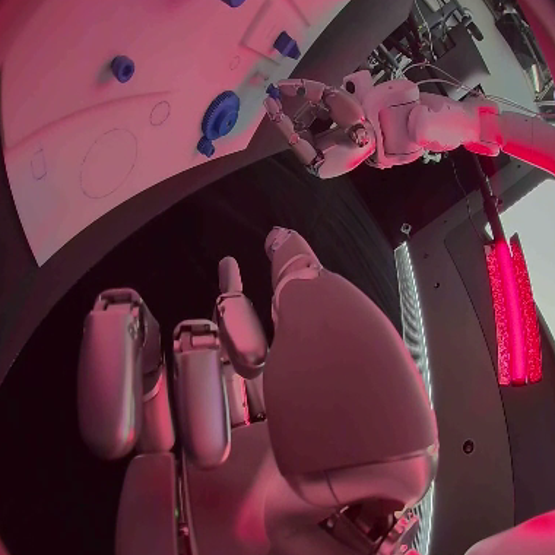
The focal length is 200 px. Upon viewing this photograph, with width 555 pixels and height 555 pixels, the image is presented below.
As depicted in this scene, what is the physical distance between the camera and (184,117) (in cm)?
17.8

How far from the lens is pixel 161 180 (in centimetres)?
21.5

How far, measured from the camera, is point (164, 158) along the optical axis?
0.639 feet

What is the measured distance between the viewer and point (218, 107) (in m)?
0.197

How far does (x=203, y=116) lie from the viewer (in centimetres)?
20.1

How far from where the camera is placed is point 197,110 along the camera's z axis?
186 millimetres

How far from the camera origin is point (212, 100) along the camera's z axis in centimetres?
19.2

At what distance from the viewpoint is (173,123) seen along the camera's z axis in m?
0.170

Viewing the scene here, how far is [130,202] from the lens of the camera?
0.201 meters
